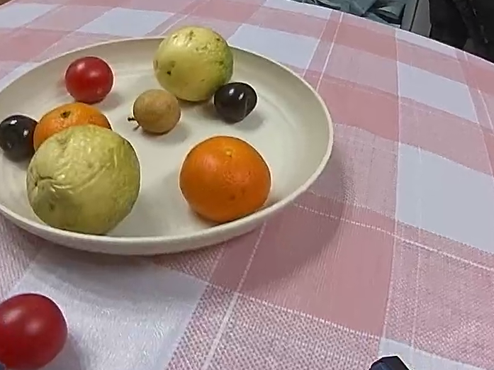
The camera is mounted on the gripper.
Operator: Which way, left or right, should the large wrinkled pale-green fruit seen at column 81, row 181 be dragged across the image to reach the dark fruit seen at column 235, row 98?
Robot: Right.
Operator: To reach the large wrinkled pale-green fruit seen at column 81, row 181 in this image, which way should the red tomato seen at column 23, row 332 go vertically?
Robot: Up.
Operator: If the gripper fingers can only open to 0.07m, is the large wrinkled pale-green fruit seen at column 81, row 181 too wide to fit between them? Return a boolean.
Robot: False
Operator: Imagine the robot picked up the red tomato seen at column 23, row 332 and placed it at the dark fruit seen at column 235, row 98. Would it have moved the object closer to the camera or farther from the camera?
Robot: Farther.
